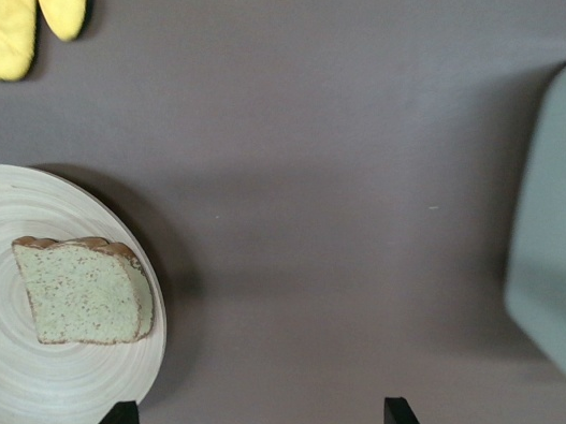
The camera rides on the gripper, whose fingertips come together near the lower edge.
Operator: Teleop check — nudging the hand 20cm forward, would it still be short of the plate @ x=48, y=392? Answer in JSON.
Robot: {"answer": true}
Operator: Looking at the image, does the plate sit to the right of the end effector? Answer in JSON.
Robot: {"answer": false}
